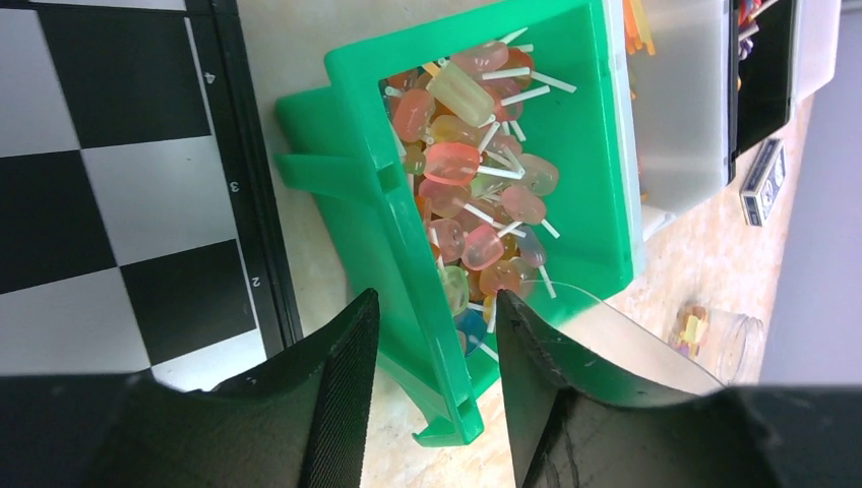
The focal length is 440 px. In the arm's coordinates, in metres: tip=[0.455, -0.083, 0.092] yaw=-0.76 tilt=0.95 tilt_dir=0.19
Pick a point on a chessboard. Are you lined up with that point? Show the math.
Chessboard: pixel (122, 183)
Spot straight below the gripper: (438, 300)
Offset right in the picture ≈ -0.082 m
Offset up in the picture ≈ 0.040 m
Picture right, in the arm's axes = (cos(yaw), sin(yaw)) = (cos(-0.76), sin(-0.76)) = (0.725, -0.689)
Picture up, in the arm's axes = (-sin(yaw), cos(yaw)) = (0.689, 0.725)
Move = offset right * picture right + offset up * picture up = -0.082 * (0.725, -0.689) + 0.040 * (0.689, 0.725) = (-0.032, 0.085) m
Target = tip + move = (0.455, -0.083) + (-0.032, 0.085) = (0.423, 0.002) m
Distance to move = sqrt((-0.032)^2 + 0.085^2) = 0.091 m
Lined up (within 0.02 m)? 0.091 >= 0.02, so no
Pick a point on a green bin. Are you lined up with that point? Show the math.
Green bin: pixel (350, 122)
Spot straight below the gripper: (438, 300)
Offset right in the picture ≈ -0.036 m
Offset up in the picture ≈ 0.055 m
Picture right, in the arm's axes = (cos(yaw), sin(yaw)) = (cos(-0.76), sin(-0.76)) = (0.725, -0.689)
Picture up, in the arm's axes = (-sin(yaw), cos(yaw)) = (0.689, 0.725)
Move = offset right * picture right + offset up * picture up = -0.036 * (0.725, -0.689) + 0.055 * (0.689, 0.725) = (0.012, 0.065) m
Target = tip + move = (0.455, -0.083) + (0.012, 0.065) = (0.467, -0.018) m
Distance to move = sqrt(0.012^2 + 0.065^2) = 0.066 m
Lined up (within 0.02 m)? 0.066 >= 0.02, so no
